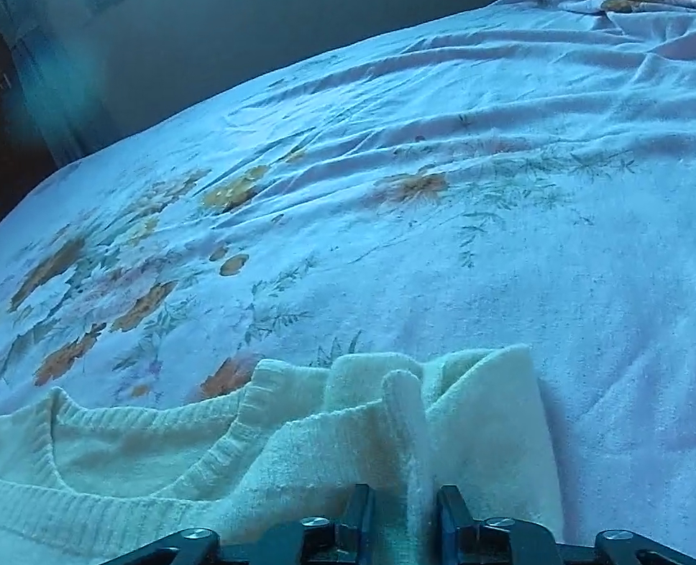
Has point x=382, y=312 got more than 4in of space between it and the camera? Yes.
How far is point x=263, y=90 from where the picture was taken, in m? Approximately 0.856m.
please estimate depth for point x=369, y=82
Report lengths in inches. Looks like 24.0in.
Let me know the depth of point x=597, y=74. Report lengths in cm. About 40.4cm from the camera.
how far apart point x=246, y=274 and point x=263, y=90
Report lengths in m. My estimate is 0.619m.
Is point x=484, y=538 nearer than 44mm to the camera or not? No.
